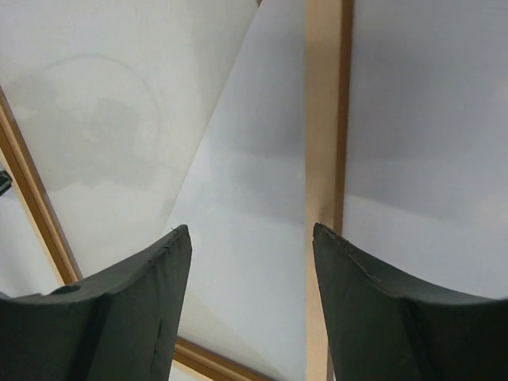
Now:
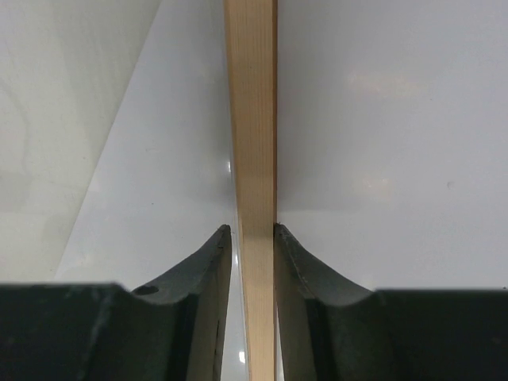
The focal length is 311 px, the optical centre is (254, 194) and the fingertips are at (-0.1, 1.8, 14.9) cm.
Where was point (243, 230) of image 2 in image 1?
[308, 220]
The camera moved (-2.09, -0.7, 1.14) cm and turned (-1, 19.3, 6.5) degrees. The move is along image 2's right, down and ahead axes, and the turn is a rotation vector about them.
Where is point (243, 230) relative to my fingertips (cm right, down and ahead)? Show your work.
Same point in image 1: (308, 220)
Lens distortion: small
Corrected for the turn = (308, 220) rotated by (1, -19.3, -6.5) degrees = (205, 214)
Disparity in x = 205 - 243 = -38 px
Pixels from centre = 205 - 254 = -49 px
Depth = (focal length * move right - pixels from centre * move ahead) / disparity = (311 * (-2.09) - (-49) * 1.14) / (-38) = (-649.99 - (-55.86)) / (-38) = -594.13 / (-38) = 15.6 cm
Right of the camera = (x - centre x) * depth / focal length = (243 - 254) * 15.6 / 311 = -0.6 cm
Down from the camera = (y - centre y) * depth / focal length = (230 - 194) * 15.6 / 311 = 1.8 cm
Offset = (right, down, depth) - fingertips = (-0.6, 1.8, 15.6) - (-0.1, 1.8, 14.9) = (-0.5, 0.0, 0.7) cm
Between the fingers? yes
